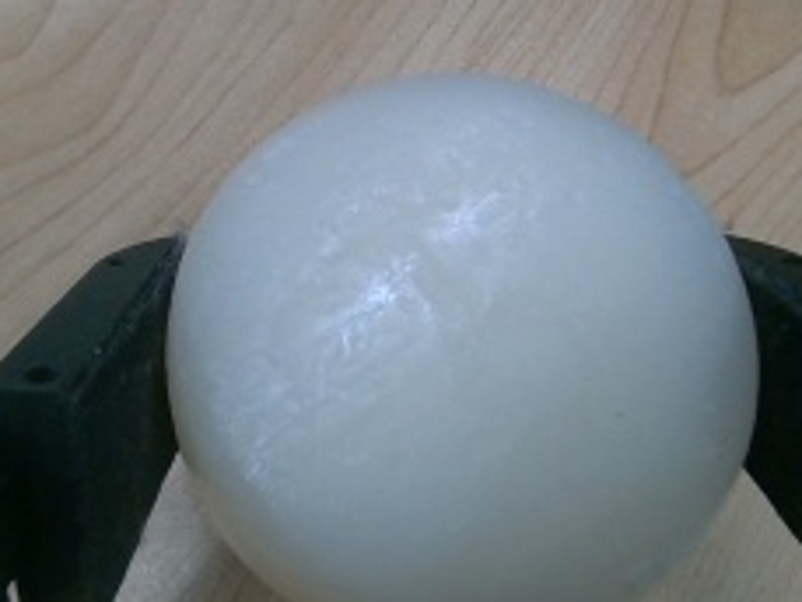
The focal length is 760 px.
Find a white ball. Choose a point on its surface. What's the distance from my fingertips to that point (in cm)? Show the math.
Where the fingertips would meet: at (432, 292), depth: about 11.4 cm
White ball: at (464, 334), depth: about 6.9 cm
Forward = object depth - fingertip depth = 6.9 - 11.4 = -4.5 cm
Right of the fingertips: about -0.1 cm
Down from the fingertips: about 0.1 cm
Total distance = sqrt(forward^2 + right^2 + down^2) = sqrt((-4.5)^2 + (-0.1)^2 + 0.1^2) = 4.5 cm
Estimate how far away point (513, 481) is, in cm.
6.6
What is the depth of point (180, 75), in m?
0.151
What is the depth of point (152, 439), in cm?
8.1
